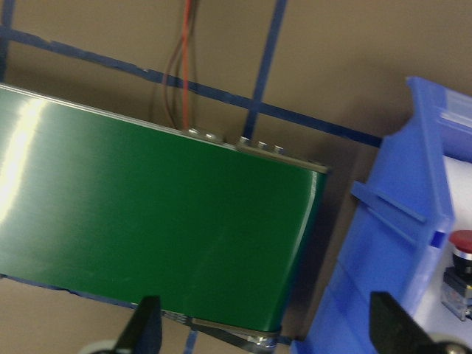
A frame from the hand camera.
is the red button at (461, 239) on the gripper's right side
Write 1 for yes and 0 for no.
1
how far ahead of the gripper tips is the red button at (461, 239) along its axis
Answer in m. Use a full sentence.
Looking down the gripper's axis, the fingertips are behind the red button at (461, 239) by 0.154 m.
